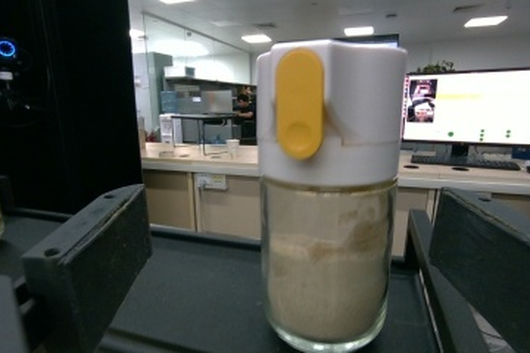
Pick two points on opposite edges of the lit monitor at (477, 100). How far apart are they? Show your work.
Actual size ≈ 32.8 cm
Endpoints: (477, 71), (477, 141)
Apparent size = 141 - 71 = 70 px
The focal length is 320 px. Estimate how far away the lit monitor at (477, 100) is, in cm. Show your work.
Depth = focal length × actual size / apparent size = 320 × 32.8 / 70 = 149.9 cm
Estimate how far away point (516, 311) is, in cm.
6.8
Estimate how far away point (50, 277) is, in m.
0.06
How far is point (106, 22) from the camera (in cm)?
113.5
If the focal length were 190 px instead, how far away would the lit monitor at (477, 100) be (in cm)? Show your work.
Depth = focal length × actual size / apparent size = 190 × 32.8 / 70 = 89.0 cm
